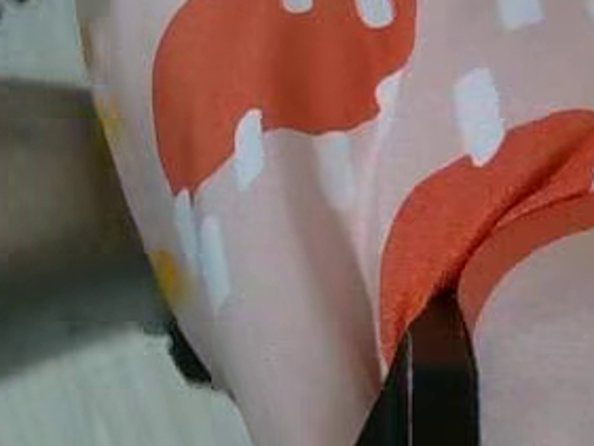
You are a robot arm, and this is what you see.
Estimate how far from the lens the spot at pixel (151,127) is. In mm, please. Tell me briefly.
The depth of the spot at pixel (151,127) is 157 mm.
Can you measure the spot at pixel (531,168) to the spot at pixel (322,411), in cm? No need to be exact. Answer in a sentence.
A straight line from the spot at pixel (531,168) to the spot at pixel (322,411) would be 4 cm long.
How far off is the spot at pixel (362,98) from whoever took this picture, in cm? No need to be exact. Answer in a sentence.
From the lens, the spot at pixel (362,98) is about 13 cm away.
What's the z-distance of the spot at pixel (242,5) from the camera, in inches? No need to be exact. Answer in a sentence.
From where the picture was taken, the spot at pixel (242,5) is about 6 in away.
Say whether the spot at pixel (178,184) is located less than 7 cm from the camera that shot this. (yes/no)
No.
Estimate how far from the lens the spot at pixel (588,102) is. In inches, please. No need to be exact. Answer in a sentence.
The estimated depth of the spot at pixel (588,102) from the camera is 4 in.
